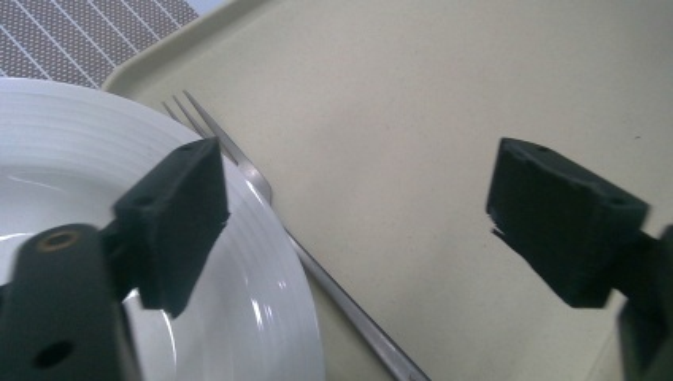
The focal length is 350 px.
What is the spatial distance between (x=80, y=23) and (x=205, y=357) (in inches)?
6.75

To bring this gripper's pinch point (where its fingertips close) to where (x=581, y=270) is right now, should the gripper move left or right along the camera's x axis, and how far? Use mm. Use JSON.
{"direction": "right", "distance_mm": 48}

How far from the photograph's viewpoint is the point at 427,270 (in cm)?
16.5

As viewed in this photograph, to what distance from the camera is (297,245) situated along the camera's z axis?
15.6 cm

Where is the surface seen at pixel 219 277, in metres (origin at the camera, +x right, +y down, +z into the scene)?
(-0.042, 0.031, 0.125)

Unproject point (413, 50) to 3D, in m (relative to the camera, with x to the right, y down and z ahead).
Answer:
(0.044, -0.081, 0.198)

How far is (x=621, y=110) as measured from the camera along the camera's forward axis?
218mm

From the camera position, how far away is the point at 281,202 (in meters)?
0.160

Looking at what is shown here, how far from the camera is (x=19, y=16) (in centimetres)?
16.5

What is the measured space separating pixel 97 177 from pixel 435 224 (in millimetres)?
146

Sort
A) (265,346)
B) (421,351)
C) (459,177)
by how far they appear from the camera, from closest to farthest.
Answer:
(265,346), (421,351), (459,177)

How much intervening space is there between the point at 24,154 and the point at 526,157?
0.537ft

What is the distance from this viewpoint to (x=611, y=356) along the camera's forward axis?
170 millimetres

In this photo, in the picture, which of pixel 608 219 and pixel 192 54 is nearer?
pixel 608 219

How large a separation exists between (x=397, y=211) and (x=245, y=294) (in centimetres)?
8.2

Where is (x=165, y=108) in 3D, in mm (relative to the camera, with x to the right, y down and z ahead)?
(-80, -39, 161)

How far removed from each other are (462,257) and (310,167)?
8.7cm

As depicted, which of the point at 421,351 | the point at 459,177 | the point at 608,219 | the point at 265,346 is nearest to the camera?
the point at 608,219

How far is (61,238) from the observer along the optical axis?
0.066 m

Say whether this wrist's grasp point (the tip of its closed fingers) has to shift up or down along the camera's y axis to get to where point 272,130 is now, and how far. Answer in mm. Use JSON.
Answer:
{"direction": "up", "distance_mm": 25}

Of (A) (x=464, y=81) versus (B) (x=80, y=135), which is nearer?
(B) (x=80, y=135)

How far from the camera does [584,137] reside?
0.674 ft

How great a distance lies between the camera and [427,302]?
16.1 centimetres

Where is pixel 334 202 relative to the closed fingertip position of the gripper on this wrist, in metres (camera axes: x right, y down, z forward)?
(-0.006, 0.010, 0.057)

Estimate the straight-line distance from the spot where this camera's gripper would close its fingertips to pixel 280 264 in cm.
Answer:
4.4

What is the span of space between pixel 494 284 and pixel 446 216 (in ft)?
0.133

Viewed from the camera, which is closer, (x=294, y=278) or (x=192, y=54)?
(x=294, y=278)
